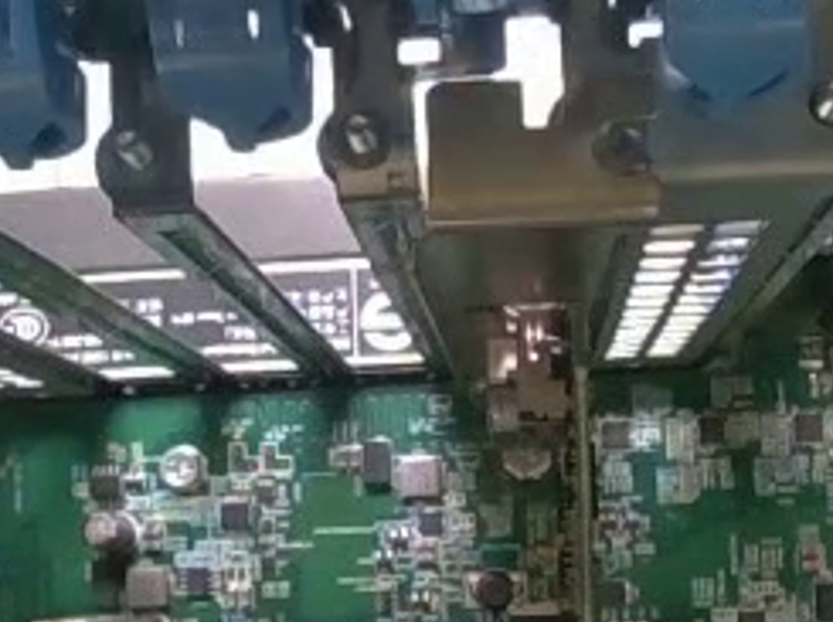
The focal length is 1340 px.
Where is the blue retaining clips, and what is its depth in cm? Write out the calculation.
Location: (226, 25)
Opposite edges: (155, 49), (300, 28)
Span in pixels = sqrt((300 - 155)**2 + (49 - 28)**2) = 147 px
True span ~ 1.2 cm
Distance = focal length * true span / span in pixels = 1340 * 1.2 / 147 = 10.9 cm
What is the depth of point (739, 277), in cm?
15.6
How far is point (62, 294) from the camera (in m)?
0.155
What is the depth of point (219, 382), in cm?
22.4
